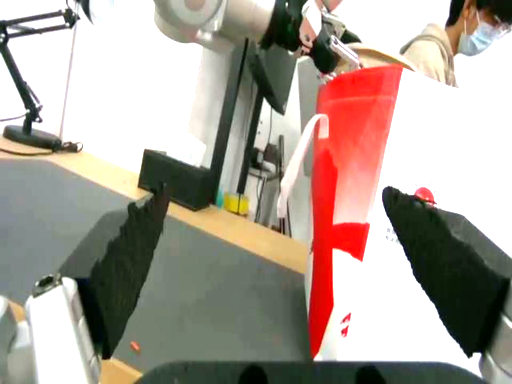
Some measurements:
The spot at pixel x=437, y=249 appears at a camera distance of 9.2 cm.
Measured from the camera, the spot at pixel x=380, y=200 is 25.2 cm away.
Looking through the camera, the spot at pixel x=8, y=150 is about 70.5 cm away.
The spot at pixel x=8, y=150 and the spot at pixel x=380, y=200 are 93.4 cm apart.
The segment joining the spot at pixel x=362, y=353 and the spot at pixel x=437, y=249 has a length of 19.3 cm.
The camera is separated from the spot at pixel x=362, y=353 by 25.1 cm.
